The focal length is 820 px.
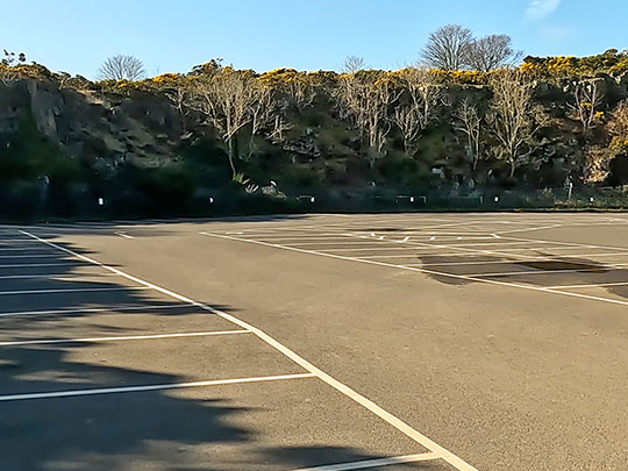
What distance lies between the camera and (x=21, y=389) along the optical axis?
754 centimetres

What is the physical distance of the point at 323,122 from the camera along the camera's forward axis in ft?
256

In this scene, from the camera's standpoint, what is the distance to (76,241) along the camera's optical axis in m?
27.8

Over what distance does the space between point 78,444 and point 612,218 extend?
146 ft

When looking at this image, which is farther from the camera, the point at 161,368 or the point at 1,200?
the point at 1,200

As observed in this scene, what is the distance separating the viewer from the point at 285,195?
5482 centimetres

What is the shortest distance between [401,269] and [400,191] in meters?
47.4

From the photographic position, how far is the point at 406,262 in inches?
758

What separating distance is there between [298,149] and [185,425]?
67754mm

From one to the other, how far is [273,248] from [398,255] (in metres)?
4.07

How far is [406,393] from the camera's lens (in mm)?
7048

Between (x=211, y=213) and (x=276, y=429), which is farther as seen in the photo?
(x=211, y=213)

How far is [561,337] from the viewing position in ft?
31.2

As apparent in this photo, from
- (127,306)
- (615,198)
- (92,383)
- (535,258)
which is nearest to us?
(92,383)

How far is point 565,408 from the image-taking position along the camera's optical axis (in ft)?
21.3

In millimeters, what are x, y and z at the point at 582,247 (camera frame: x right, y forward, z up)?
(7853, 23610, -345)

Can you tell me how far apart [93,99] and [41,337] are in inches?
2459

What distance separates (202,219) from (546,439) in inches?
1608

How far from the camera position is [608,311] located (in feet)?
37.7

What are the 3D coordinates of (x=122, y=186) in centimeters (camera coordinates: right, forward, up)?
(-1104, 4823, 288)

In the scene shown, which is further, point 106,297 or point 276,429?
point 106,297

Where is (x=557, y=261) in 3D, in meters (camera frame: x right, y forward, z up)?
(5.79, 19.20, -0.61)

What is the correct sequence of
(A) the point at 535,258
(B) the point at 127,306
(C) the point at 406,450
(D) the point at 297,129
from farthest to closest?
(D) the point at 297,129 > (A) the point at 535,258 > (B) the point at 127,306 > (C) the point at 406,450
